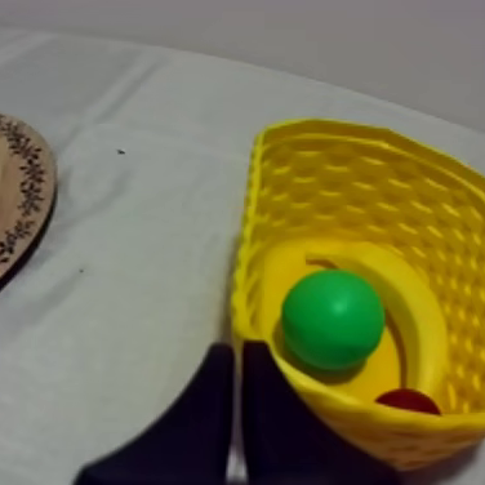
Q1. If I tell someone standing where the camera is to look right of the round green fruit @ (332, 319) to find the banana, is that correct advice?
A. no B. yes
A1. B.

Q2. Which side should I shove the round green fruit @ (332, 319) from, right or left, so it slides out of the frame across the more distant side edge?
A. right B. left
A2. A.

